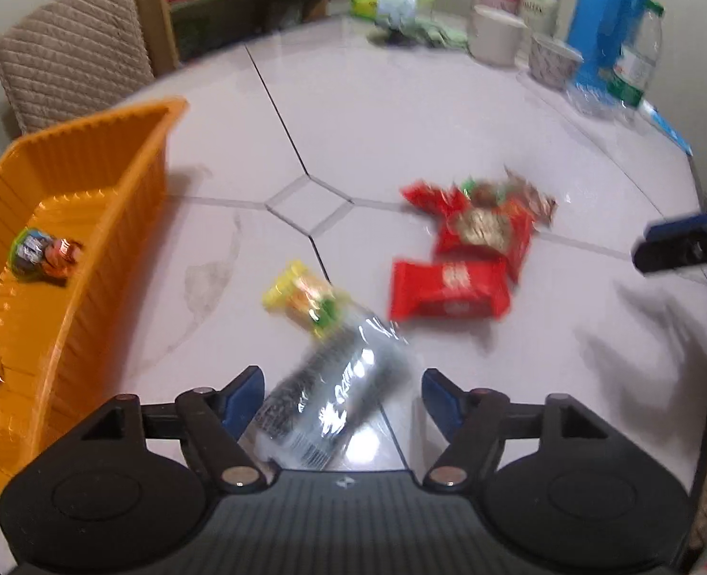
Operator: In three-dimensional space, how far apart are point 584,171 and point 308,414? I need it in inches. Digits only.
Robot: 14.1
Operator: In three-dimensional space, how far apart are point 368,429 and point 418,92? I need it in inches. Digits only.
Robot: 14.4
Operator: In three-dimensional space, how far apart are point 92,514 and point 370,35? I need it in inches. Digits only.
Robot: 25.7
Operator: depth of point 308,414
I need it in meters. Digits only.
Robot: 0.144
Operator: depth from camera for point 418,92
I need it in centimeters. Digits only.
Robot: 36.5
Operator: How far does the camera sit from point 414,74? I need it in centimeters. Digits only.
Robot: 39.7
